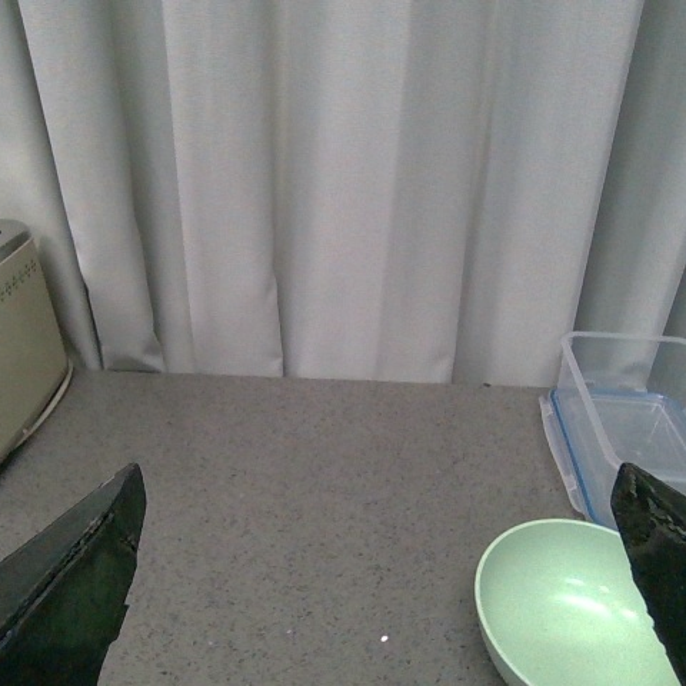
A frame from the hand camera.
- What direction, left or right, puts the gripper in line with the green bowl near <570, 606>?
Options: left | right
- right
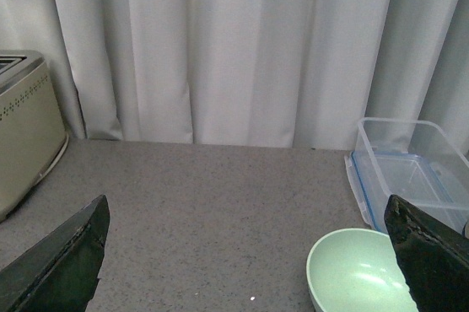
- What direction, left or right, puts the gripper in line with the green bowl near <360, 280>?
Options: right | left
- right
